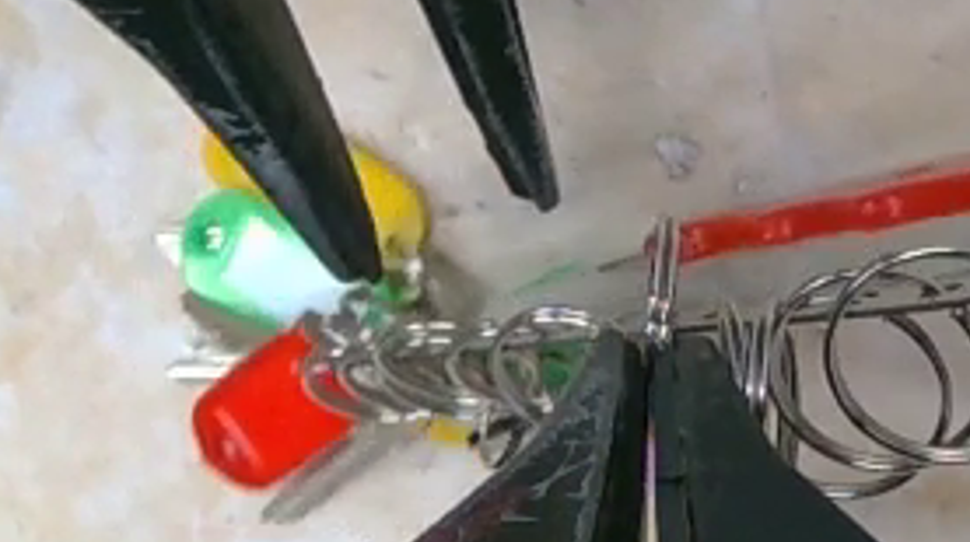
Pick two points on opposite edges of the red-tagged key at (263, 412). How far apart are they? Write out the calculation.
Physical size: about 2.2 cm
Endpoints: (234, 365), (298, 466)
Apparent size = sqrt((298 - 234)^2 + (466 - 365)^2) = 120 px
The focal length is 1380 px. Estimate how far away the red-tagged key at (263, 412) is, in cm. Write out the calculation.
Depth = focal length * physical size / apparent size = 1380 * 2.2 / 120 = 25.3 cm
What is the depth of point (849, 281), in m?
0.26
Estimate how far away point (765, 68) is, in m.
0.27
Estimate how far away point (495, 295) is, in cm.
26.8
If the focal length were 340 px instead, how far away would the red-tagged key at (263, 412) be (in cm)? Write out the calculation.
Depth = focal length * physical size / apparent size = 340 * 2.2 / 120 = 6.2 cm
